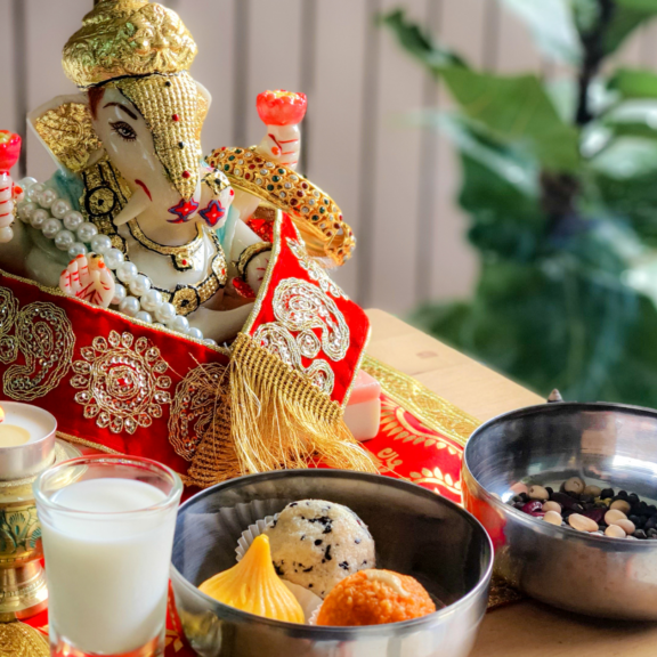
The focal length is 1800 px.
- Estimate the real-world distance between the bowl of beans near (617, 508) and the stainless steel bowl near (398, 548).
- Approx. 8.3 centimeters
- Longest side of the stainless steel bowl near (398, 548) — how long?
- Approx. 10.9 centimeters
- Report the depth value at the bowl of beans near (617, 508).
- Approx. 65.0 centimeters
